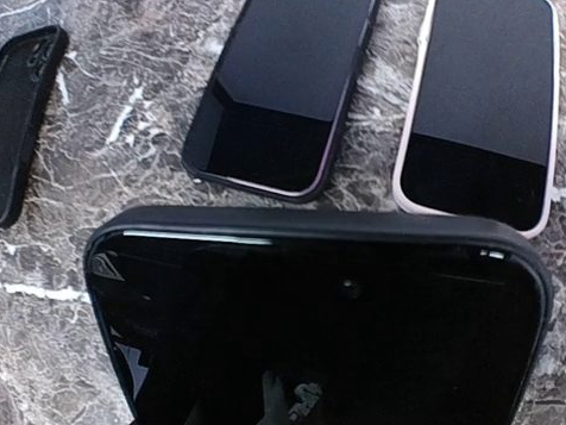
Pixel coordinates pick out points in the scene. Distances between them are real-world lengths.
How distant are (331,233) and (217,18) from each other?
0.725 feet

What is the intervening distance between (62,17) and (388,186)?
0.277 metres

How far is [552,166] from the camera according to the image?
160mm

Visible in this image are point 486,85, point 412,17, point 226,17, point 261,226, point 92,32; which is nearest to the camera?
point 261,226

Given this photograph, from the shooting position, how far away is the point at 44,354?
203mm

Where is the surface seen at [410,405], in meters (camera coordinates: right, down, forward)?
(0.021, 0.032, 0.060)

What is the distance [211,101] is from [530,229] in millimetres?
167

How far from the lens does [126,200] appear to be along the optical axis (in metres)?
0.213

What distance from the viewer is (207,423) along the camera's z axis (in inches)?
2.74

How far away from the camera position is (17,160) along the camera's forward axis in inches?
8.94

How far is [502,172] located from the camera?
16.7cm

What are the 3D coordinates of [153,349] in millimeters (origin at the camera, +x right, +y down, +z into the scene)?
(-23, 24, 66)

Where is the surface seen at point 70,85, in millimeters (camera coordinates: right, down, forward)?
(-145, -87, 244)

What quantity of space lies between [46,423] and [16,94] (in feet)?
0.732

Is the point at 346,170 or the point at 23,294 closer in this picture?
the point at 346,170

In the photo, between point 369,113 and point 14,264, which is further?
point 14,264

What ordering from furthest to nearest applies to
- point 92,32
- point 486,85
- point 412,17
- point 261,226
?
point 92,32, point 412,17, point 486,85, point 261,226

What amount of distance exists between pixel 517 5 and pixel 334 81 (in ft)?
0.394

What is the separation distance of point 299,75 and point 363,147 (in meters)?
0.048

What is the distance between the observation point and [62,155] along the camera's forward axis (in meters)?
0.231

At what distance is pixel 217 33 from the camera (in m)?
0.228

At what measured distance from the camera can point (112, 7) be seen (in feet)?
0.835

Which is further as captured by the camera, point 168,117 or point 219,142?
point 168,117
